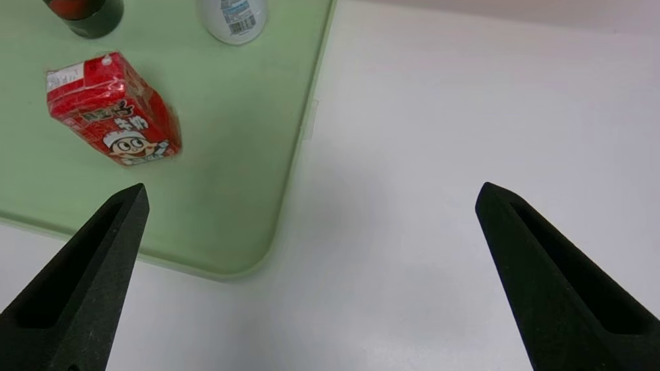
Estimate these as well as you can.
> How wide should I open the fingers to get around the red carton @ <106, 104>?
The red carton @ <106, 104> has a width of 52 mm.
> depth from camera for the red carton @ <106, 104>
The range from the camera to the red carton @ <106, 104> is 240 mm.
